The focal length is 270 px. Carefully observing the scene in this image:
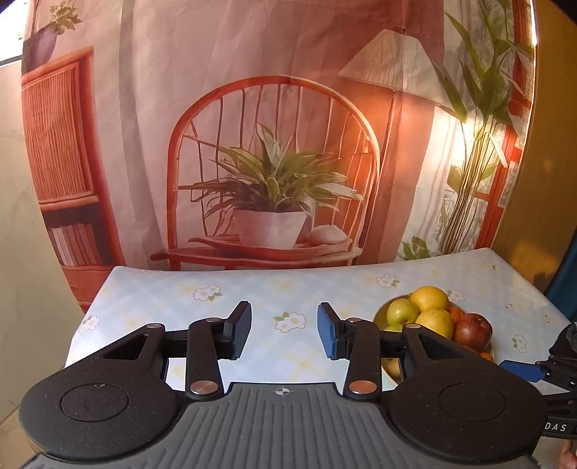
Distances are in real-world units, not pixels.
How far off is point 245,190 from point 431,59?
0.45 meters

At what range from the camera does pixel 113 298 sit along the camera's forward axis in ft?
1.19

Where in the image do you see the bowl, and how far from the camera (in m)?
(379, 313), 0.342 m

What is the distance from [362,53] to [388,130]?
0.508 ft

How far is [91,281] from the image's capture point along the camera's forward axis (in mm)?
511

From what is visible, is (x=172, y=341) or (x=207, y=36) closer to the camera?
(x=172, y=341)

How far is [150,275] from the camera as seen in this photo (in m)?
0.43

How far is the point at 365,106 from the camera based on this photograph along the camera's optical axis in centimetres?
42.2

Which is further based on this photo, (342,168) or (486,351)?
(342,168)

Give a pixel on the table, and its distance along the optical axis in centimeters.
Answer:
(162, 299), 37.7 centimeters

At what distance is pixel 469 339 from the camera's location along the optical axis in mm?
266

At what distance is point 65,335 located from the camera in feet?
2.21

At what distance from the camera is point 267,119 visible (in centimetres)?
41.4

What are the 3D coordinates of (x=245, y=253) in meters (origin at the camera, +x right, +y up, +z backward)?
(-0.076, -0.020, -0.547)

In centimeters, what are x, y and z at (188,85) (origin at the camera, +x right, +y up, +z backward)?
(-15.0, 25.2, -36.0)

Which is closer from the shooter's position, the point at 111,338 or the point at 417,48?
the point at 111,338

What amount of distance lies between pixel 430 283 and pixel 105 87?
669mm

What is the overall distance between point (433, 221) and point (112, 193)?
0.71 m

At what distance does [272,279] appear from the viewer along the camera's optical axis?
44.1 centimetres
